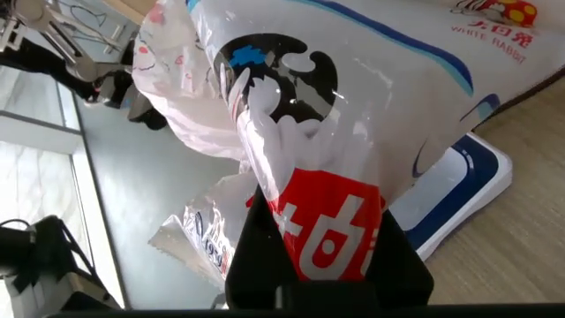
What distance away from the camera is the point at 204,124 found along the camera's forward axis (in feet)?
0.935

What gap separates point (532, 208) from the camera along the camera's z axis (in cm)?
20.5

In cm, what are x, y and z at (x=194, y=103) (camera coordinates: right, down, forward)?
(-8.4, -5.5, 29.0)

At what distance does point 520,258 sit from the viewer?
0.664ft

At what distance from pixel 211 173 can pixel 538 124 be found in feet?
4.570

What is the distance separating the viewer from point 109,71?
193.0 cm

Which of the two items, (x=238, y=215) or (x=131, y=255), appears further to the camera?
(x=131, y=255)

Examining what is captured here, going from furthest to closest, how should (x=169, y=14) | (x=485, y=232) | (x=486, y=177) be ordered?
(x=169, y=14) > (x=485, y=232) > (x=486, y=177)

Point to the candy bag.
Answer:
(327, 151)

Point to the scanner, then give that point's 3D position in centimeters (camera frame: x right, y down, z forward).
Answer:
(459, 194), at (11.2, 2.3, 17.5)

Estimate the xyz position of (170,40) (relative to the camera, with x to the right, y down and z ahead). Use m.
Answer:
(-0.148, -0.164, 0.398)

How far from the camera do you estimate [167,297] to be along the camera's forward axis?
1449 millimetres

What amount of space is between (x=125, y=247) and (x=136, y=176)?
1.502 ft

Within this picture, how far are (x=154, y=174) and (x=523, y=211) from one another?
1854 millimetres

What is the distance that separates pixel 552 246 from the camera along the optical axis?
7.66 inches

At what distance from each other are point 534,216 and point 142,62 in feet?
1.411

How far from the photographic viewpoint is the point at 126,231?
5.902 ft

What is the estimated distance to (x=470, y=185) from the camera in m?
0.172

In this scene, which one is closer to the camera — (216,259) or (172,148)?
(216,259)
